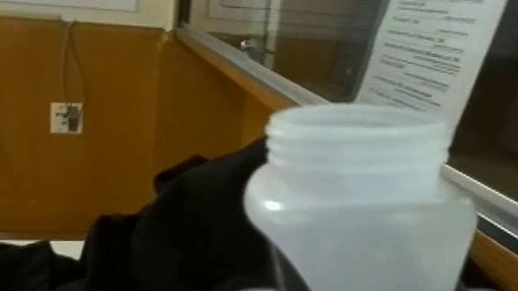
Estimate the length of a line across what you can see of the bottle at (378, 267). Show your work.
Physical span: about 4.0 cm
Endpoints: (272, 245), (457, 284)
Span in the image = sqrt((457 - 272)^2 + (284 - 245)^2) = 189 px
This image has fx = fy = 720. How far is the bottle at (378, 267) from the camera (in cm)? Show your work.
Depth = focal length * physical span / span in the image = 720 * 4.0 / 189 = 15.2 cm
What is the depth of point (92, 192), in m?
3.22
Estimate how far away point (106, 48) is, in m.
3.01
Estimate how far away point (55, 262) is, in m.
0.49
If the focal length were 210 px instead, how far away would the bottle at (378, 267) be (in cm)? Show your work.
Depth = focal length * physical span / span in the image = 210 * 4.0 / 189 = 4.4 cm
